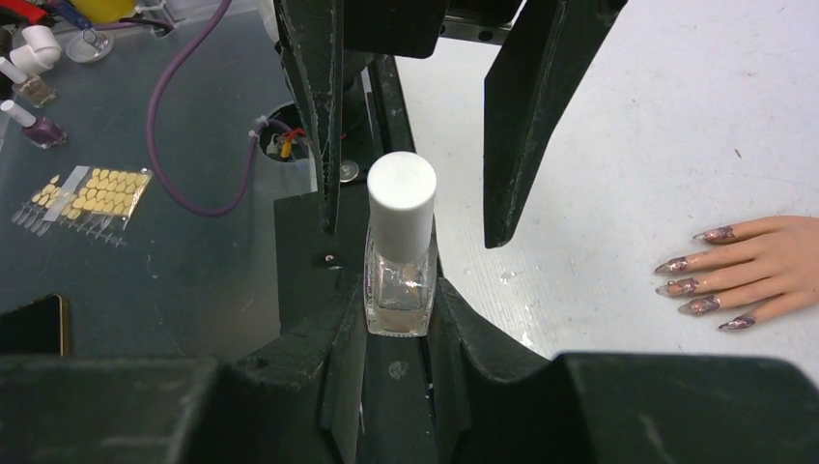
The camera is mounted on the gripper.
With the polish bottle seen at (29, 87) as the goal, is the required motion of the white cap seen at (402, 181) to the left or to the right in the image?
Left.
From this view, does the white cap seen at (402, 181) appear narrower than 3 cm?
Yes.
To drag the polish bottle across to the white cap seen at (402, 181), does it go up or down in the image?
Down.
